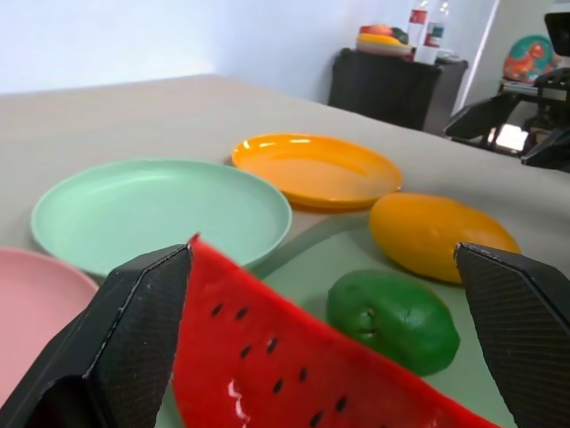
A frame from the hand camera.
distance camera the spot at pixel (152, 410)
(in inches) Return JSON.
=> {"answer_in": 2.9}
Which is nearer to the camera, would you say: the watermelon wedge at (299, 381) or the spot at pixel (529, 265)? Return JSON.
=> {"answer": "spot at pixel (529, 265)"}
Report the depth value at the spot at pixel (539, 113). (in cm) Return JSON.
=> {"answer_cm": 27.3}
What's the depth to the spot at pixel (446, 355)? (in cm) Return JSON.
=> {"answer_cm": 19.5}
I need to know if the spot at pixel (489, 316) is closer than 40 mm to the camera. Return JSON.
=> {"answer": false}
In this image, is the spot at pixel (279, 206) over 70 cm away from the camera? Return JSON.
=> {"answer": false}
